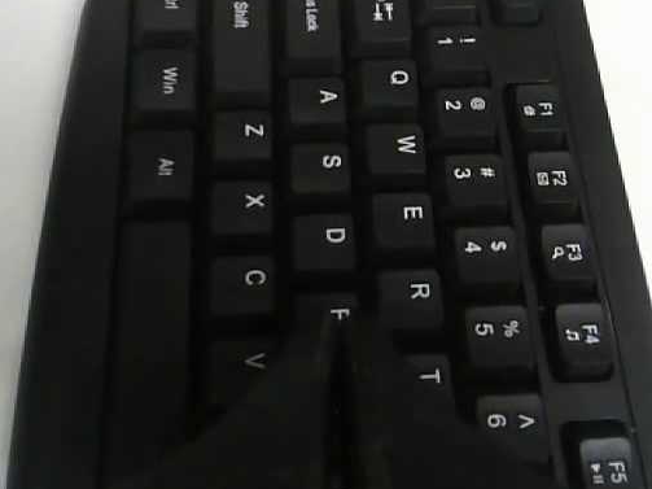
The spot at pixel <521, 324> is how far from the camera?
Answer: Somewhere near 14.5 centimetres.
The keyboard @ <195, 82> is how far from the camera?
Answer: Somewhere near 16.1 centimetres.
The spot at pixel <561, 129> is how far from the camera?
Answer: Somewhere near 16.0 centimetres.
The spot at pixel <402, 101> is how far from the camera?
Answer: Somewhere near 16.1 centimetres.
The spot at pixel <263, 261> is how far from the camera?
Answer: Somewhere near 14.8 centimetres.
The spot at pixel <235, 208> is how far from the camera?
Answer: Somewhere near 15.1 centimetres.
